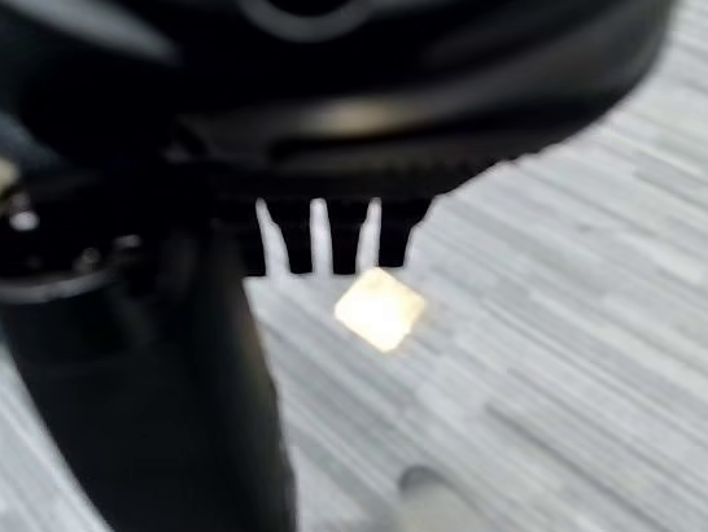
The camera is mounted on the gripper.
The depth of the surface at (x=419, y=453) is 617 mm.
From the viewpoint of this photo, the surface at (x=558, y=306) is 702 mm away.
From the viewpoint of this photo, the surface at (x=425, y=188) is 80 mm away.
